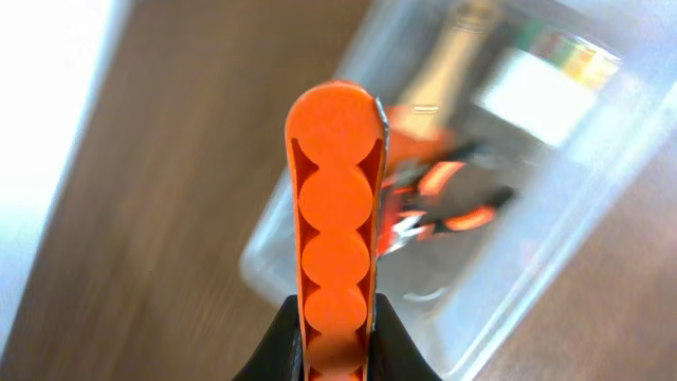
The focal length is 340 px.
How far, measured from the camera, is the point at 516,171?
12.29 inches

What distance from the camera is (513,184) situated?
31.3cm

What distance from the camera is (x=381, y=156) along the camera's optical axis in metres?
0.06

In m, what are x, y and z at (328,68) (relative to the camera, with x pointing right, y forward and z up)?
(-0.012, 0.335, 0.120)

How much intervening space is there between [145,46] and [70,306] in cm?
32.0

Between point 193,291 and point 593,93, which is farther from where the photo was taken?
point 193,291

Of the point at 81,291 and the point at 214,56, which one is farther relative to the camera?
the point at 81,291

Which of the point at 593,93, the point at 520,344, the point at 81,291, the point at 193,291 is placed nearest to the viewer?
the point at 593,93

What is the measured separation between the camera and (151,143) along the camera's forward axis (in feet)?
1.23

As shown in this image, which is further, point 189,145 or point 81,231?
point 81,231

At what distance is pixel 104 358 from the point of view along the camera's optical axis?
40.8 cm

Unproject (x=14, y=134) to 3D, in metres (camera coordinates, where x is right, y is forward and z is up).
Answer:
(-0.318, 0.332, 0.055)

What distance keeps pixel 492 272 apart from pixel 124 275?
0.40m

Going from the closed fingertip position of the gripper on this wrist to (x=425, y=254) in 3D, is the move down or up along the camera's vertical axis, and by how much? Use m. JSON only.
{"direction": "down", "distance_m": 0.027}

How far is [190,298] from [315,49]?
299 millimetres

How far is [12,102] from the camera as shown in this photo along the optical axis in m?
0.32

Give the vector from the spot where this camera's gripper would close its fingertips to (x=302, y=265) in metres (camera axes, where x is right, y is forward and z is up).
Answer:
(-0.007, -0.026, 0.019)

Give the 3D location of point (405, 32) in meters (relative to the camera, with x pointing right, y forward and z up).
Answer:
(0.061, 0.319, 0.148)

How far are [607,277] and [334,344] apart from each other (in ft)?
1.11

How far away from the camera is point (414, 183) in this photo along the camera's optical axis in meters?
0.32

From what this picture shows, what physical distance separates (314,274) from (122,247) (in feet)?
1.33

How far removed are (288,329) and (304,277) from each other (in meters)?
0.01

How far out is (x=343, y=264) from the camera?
2.70 inches

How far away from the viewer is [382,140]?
6.2 centimetres

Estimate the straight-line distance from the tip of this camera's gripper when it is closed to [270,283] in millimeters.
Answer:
285

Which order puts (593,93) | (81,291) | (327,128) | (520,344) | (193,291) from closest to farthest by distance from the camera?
1. (327,128)
2. (593,93)
3. (520,344)
4. (193,291)
5. (81,291)

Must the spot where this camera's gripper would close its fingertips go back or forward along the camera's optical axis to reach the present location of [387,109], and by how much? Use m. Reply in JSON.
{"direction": "forward", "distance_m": 0.229}
